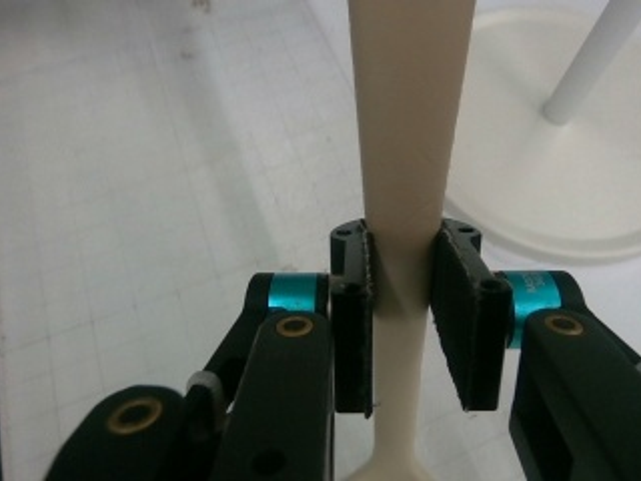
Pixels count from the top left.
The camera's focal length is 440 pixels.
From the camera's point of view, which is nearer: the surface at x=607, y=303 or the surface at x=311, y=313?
the surface at x=311, y=313
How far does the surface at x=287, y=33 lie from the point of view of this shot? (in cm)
33.6 cm
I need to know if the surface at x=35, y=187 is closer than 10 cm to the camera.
no
